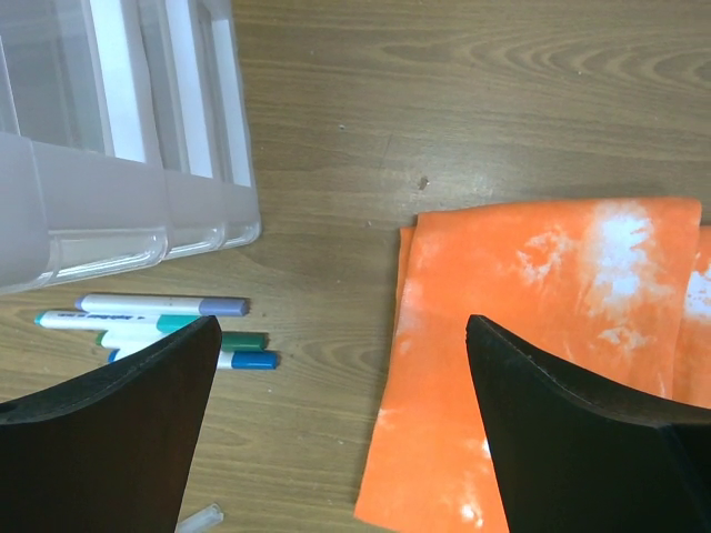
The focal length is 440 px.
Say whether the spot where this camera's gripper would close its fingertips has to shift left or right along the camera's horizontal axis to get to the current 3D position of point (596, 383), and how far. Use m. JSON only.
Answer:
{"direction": "right", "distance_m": 0.053}

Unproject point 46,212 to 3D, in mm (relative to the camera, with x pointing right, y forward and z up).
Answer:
(-80, 110, 14)

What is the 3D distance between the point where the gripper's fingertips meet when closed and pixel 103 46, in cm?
13.3

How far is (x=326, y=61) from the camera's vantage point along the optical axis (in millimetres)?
291

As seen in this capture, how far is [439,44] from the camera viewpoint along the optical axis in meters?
0.29

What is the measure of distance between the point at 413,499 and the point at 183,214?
24.5 cm

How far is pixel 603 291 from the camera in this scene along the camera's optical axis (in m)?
0.26

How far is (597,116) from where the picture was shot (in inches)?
11.22

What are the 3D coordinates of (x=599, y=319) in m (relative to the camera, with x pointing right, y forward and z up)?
(0.148, 0.266, -0.031)

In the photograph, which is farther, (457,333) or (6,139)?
(457,333)

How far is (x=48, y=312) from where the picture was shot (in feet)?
1.04

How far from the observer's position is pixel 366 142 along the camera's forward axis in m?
0.30

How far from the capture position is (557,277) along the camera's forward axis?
0.26 metres

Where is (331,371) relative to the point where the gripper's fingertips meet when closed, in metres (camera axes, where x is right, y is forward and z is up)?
(-0.013, 0.166, -0.054)

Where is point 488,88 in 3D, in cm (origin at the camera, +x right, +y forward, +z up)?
(8.6, 28.7, 12.0)

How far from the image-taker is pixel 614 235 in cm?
25.6

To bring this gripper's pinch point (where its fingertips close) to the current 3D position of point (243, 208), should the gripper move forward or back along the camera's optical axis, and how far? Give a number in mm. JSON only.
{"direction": "forward", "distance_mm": 123}

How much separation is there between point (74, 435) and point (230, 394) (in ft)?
0.85

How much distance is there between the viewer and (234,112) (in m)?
0.28

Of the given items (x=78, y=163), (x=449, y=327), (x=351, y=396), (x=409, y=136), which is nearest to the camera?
(x=78, y=163)

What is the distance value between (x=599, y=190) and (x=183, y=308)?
296 millimetres

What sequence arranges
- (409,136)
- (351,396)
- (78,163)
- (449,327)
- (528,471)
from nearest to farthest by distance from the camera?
1. (528,471)
2. (78,163)
3. (449,327)
4. (409,136)
5. (351,396)

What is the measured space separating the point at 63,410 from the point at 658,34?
0.36 meters

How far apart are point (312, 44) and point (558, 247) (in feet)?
0.67

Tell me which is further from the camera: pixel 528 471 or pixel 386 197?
pixel 386 197

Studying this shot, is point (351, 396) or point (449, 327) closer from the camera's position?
point (449, 327)

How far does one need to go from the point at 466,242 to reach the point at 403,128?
0.299 feet
